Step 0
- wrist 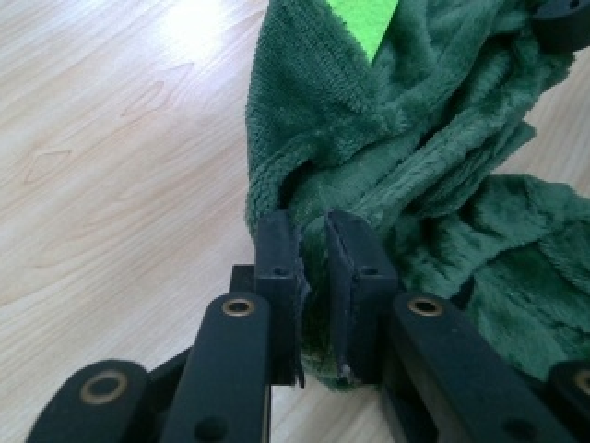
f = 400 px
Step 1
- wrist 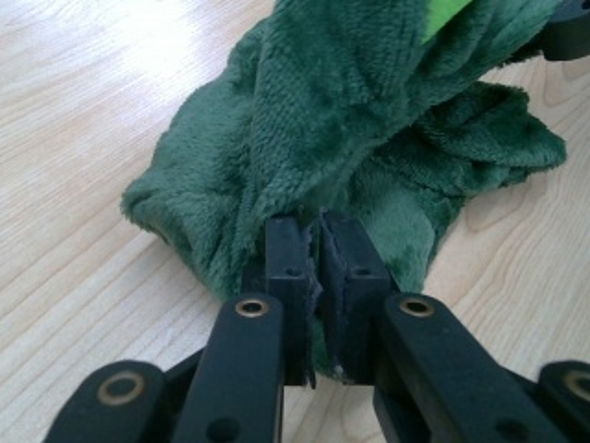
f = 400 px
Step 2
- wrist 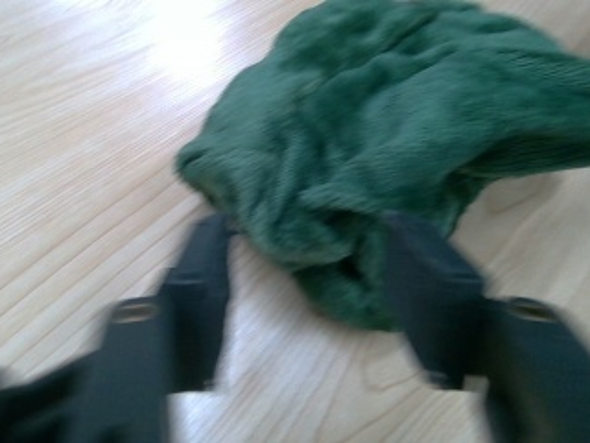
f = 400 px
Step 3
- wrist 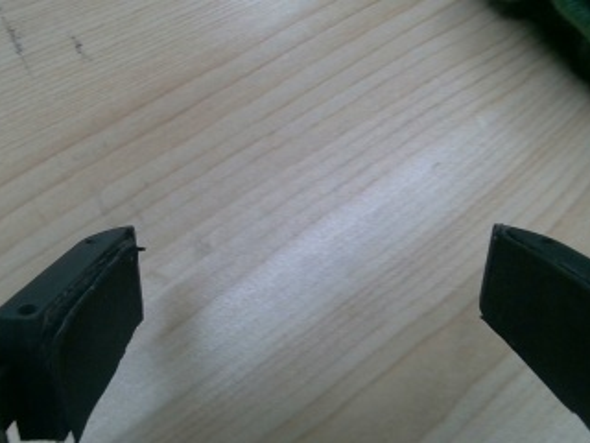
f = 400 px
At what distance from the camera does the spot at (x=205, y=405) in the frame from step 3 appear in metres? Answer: 0.108 m
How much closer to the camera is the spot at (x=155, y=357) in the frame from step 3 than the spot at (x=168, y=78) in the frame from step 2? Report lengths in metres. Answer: 0.111 m
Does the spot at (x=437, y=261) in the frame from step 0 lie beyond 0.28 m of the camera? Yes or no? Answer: no
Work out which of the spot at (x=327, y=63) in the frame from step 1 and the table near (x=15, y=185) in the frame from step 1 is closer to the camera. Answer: the spot at (x=327, y=63) in the frame from step 1
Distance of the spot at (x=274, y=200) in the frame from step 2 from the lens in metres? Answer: 0.129 m
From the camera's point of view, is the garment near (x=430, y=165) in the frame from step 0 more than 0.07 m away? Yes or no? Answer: yes
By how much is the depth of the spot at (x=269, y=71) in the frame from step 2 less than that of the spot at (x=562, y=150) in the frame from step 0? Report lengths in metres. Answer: 0.079 m
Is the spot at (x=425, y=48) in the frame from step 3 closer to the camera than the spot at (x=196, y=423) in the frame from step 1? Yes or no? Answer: no
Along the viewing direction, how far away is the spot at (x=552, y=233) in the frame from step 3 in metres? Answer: 0.134 m
